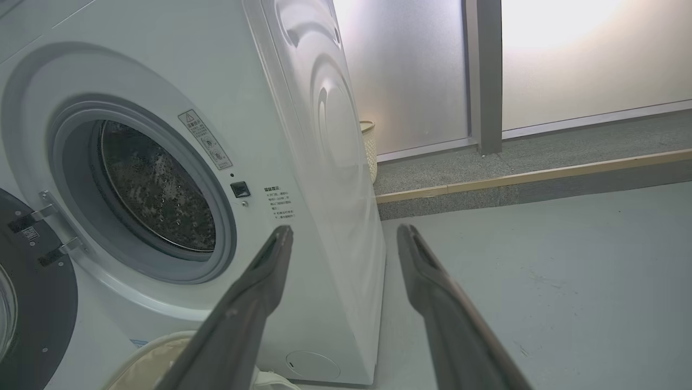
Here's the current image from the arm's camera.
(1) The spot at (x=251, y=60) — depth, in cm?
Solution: 26.7 cm.
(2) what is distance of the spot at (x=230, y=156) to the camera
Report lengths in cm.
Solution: 34.4 cm.
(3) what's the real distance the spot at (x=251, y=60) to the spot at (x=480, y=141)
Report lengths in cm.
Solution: 106.4 cm.
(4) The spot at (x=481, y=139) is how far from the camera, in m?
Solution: 1.091 m.
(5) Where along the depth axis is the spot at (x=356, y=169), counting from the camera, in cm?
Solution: 59.8 cm.
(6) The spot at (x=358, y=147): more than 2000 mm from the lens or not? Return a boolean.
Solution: False
